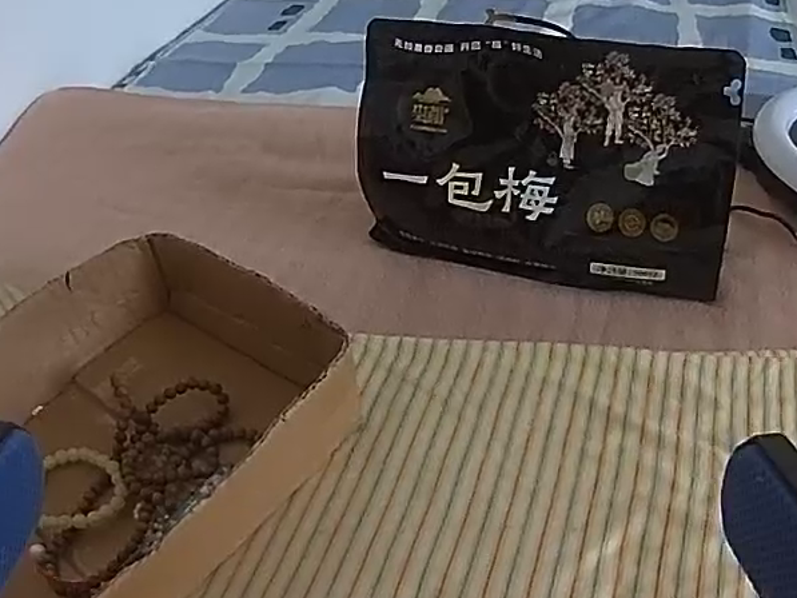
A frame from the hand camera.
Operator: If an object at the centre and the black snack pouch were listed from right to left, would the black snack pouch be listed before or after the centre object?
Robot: before
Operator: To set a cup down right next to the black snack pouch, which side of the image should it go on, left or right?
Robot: right
